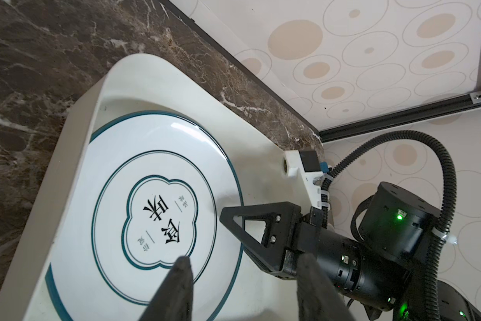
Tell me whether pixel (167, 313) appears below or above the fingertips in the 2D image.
Below.

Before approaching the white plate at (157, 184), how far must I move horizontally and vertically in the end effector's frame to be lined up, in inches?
3.4 inches left, 3.4 inches down.

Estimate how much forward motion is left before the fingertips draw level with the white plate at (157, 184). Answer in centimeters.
Approximately 15.3 centimeters.

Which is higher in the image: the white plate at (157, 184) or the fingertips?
The white plate at (157, 184).

